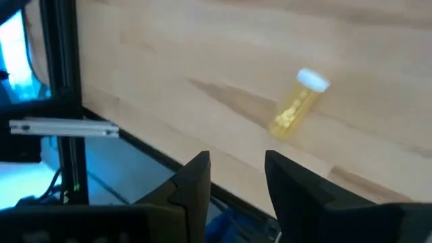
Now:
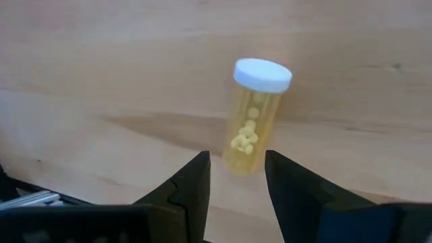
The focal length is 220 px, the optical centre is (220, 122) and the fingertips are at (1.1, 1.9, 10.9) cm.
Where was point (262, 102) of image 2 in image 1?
[304, 97]
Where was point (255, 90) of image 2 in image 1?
[306, 86]
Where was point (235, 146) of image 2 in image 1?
[278, 120]
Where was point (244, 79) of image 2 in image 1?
[302, 78]
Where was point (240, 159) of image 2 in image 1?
[277, 129]
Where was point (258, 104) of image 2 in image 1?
[301, 98]
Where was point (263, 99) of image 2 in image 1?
[306, 95]
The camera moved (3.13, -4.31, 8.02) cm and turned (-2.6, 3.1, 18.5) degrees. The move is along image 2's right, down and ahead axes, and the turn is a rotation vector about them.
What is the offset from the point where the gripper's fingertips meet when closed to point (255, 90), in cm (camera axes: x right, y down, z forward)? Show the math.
Same point in image 1: (306, 86)
Lens distortion: small
Without the rotation = (306, 86) rotated by (2.6, -3.1, -18.5) degrees = (276, 53)
Disparity in y = 53 - 90 = -37 px
Pixels from centre = 53 - 122 = -69 px
Depth = (focal length * move down - pixels from centre * move ahead) / disparity = (220 * (-4.31) - (-69) * 8.02) / (-37) = (-948.2 - (-553.38)) / (-37) = -394.82 / (-37) = 10.7 cm
Right of the camera = (x - centre x) * depth / focal length = (255 - 220) * 10.7 / 220 = 1.7 cm
Down from the camera = (y - centre y) * depth / focal length = (90 - 122) * 10.7 / 220 = -1.6 cm
Offset = (right, down, depth) - fingertips = (1.7, -1.6, 10.7) - (1.1, 1.9, 10.9) = (0.6, -3.5, -0.2) cm
Between the fingers? no
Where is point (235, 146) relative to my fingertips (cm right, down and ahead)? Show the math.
Same point in image 1: (278, 120)
Lens distortion: small
Without the rotation = (278, 120) rotated by (2.6, -3.1, -18.5) degrees = (261, 94)
Disparity in y = 94 - 146 = -52 px
Pixels from centre = 94 - 122 = -28 px
Depth = (focal length * move down - pixels from centre * move ahead) / disparity = (220 * (-4.31) - (-28) * 8.02) / (-52) = (-948.2 - (-224.56)) / (-52) = -723.64 / (-52) = 13.9 cm
Right of the camera = (x - centre x) * depth / focal length = (235 - 220) * 13.9 / 220 = 0.9 cm
Down from the camera = (y - centre y) * depth / focal length = (146 - 122) * 13.9 / 220 = 1.5 cm
Offset = (right, down, depth) - fingertips = (0.9, 1.5, 13.9) - (1.1, 1.9, 10.9) = (-0.2, -0.4, 3.0) cm
Between the fingers? no
